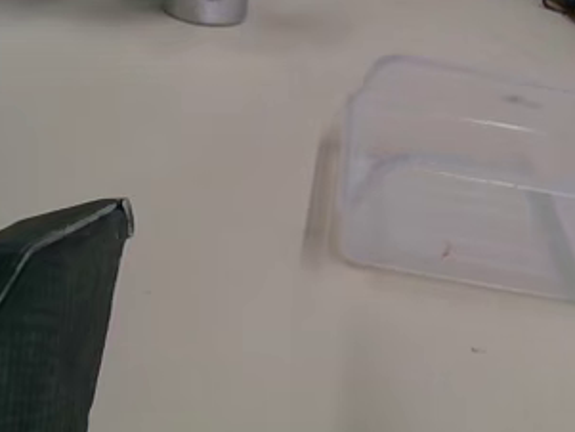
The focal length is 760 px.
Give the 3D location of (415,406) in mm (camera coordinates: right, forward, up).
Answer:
(36, 209, -52)

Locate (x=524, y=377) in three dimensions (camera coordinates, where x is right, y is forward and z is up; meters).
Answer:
(0.072, 0.225, -0.049)

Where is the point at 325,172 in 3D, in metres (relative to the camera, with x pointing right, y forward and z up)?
(0.017, 0.321, 0.019)

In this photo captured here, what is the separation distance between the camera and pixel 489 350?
0.768 feet

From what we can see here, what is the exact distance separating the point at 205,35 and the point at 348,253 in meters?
0.231

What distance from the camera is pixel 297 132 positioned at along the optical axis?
0.352m

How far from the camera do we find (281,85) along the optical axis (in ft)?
1.314

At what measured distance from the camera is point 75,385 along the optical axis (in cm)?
8.3

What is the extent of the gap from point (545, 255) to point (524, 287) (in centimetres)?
1.7

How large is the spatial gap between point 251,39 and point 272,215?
20.2cm

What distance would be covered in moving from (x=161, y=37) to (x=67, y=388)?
38.1cm

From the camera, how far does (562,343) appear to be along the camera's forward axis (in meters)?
0.241

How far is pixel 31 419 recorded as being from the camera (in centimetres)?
7.2

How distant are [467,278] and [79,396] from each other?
19.9cm

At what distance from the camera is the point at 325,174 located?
0.320 m

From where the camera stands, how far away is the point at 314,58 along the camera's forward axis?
1.451 ft

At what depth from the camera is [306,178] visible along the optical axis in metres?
0.315
